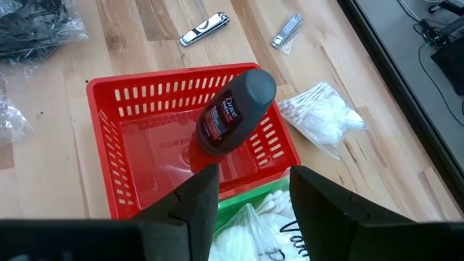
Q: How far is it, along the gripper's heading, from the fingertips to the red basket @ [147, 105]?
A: ~0.120 m
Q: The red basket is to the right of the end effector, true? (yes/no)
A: No
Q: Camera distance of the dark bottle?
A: ~0.169 m
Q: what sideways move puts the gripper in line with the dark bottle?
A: Left: 0.009 m
